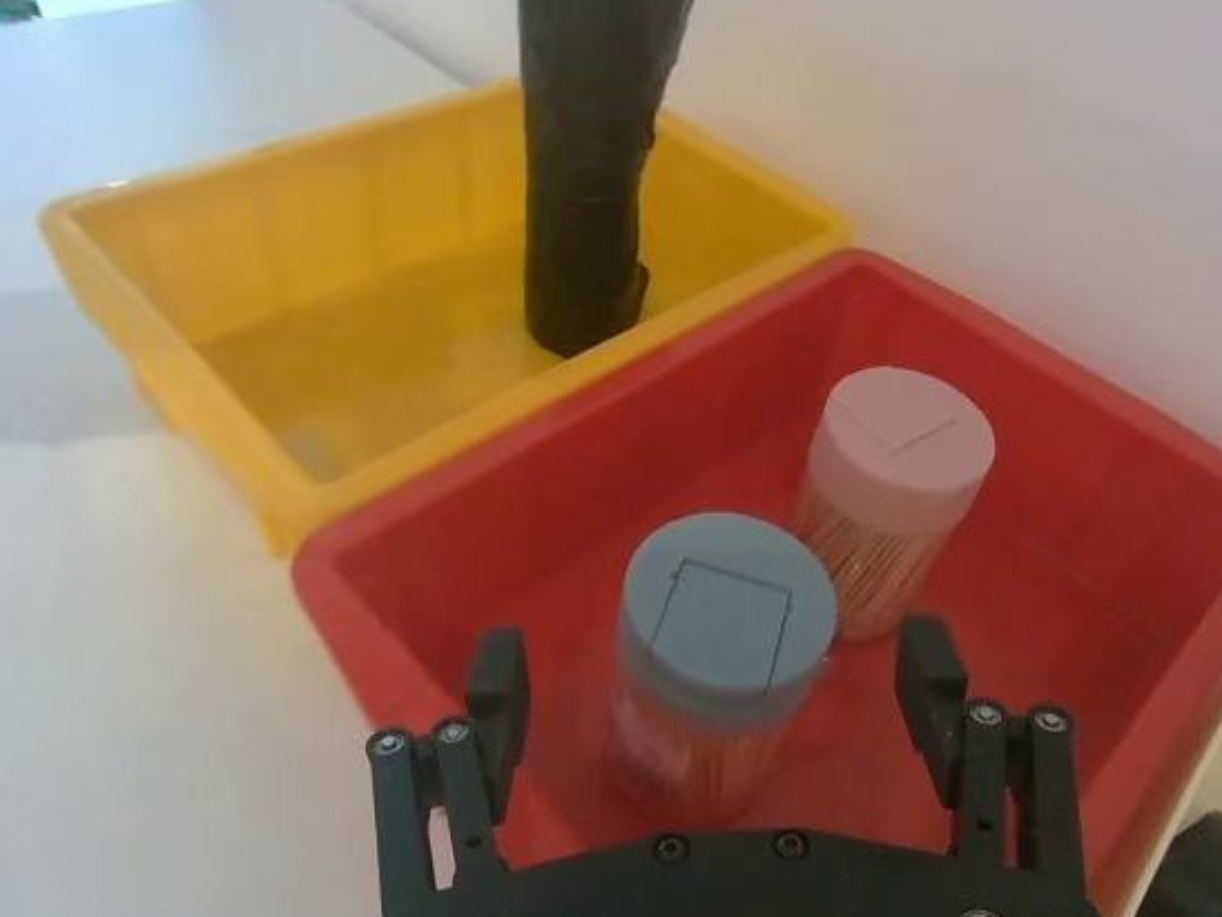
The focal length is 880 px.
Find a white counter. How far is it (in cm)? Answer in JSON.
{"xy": [163, 686], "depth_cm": 25.8}
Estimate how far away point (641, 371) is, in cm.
27.0
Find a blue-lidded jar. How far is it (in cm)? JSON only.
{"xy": [723, 661], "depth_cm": 18.8}
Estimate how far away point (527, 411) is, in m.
0.251
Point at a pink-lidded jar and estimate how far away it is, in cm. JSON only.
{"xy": [895, 494], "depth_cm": 23.5}
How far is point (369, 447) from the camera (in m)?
0.329
